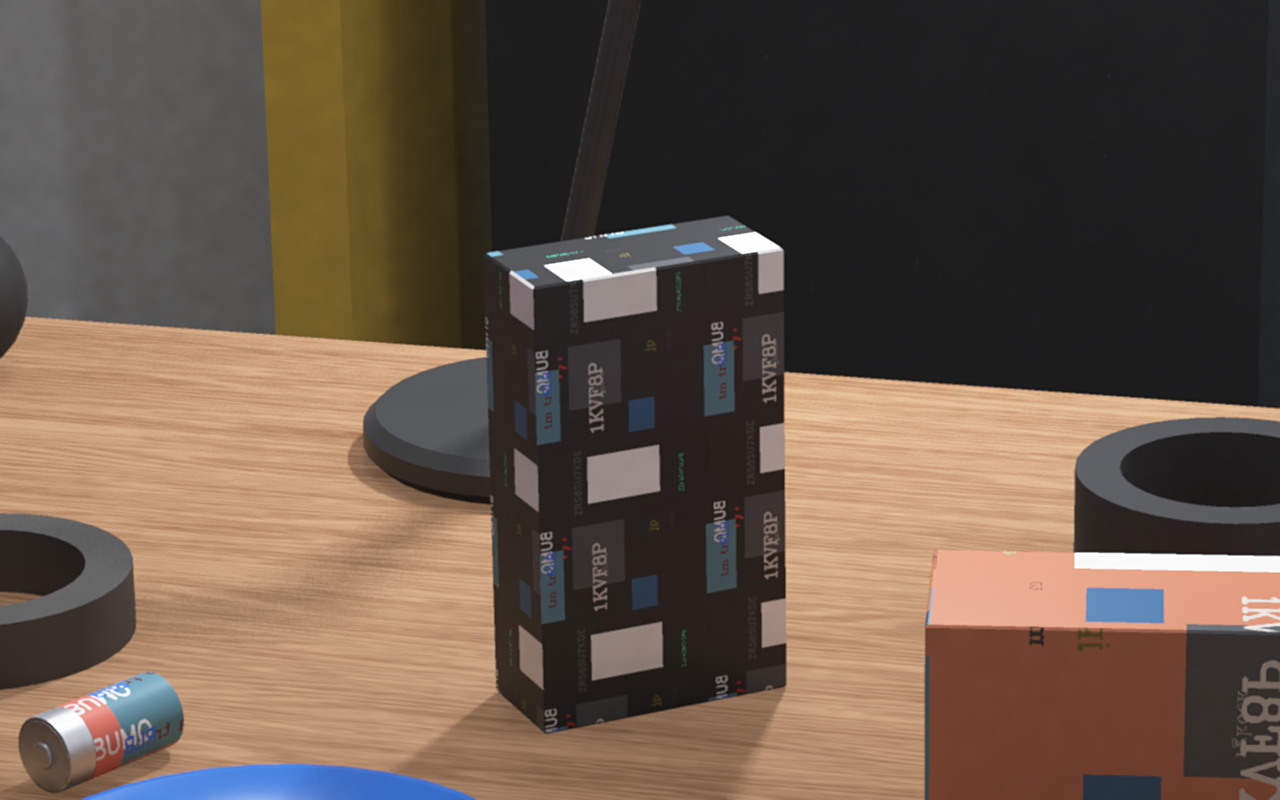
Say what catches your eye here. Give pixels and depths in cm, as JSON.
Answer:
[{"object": "battery", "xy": [100, 732], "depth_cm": 157.9}]

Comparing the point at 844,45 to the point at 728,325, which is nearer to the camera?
the point at 728,325

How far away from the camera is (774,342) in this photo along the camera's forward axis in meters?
1.611

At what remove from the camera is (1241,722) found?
150.5cm

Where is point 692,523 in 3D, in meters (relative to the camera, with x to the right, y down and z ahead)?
(0.017, 0.041, 1.619)

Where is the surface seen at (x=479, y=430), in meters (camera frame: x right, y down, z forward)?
(-0.061, 0.012, 1.849)

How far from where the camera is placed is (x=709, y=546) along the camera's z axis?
1.625 metres

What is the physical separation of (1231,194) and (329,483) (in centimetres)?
149.0

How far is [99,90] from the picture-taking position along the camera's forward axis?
4.179 meters

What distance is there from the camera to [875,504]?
5.964ft

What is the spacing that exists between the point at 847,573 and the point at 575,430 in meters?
0.196

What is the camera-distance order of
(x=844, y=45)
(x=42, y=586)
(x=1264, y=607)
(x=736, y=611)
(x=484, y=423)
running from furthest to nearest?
(x=844, y=45), (x=484, y=423), (x=42, y=586), (x=736, y=611), (x=1264, y=607)

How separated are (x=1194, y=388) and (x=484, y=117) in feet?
2.061

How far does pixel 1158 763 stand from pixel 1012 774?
0.045m

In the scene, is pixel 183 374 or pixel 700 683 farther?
pixel 183 374

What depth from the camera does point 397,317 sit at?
3457mm

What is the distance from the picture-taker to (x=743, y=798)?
1.569 m

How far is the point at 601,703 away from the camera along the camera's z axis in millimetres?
1625
